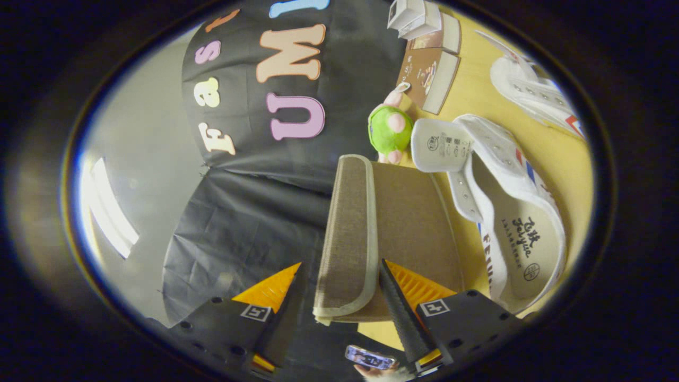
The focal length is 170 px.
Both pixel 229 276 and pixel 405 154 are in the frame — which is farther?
pixel 229 276

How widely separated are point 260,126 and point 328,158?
48.6 centimetres

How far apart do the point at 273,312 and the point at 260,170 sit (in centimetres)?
132.9

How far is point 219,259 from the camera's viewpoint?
0.84m

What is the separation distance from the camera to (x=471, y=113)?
17.0cm

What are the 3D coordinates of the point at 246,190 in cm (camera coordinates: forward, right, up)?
(115.5, -72.5, 6.0)

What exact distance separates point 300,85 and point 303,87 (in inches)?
0.76

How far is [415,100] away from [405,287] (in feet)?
1.22

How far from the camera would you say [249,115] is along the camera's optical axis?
81.6 cm

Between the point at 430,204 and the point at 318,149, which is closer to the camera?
the point at 430,204

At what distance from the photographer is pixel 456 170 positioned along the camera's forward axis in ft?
0.46

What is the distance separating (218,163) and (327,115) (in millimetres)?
1146

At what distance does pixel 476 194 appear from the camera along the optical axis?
0.11 meters

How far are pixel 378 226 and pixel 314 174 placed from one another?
1.01m

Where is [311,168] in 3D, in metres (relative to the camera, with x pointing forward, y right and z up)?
(1.104, -0.209, 0.219)

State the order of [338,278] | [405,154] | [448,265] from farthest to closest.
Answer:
1. [405,154]
2. [448,265]
3. [338,278]

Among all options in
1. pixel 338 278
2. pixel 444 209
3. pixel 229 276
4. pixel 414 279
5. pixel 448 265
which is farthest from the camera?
pixel 229 276

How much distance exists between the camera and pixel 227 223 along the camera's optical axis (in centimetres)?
99.5

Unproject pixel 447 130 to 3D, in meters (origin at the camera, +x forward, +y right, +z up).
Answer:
(0.125, 0.093, 0.070)

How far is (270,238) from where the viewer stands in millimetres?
957

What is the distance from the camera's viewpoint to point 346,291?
12.0cm

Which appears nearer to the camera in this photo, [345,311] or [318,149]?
[345,311]

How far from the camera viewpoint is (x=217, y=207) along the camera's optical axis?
41.95 inches
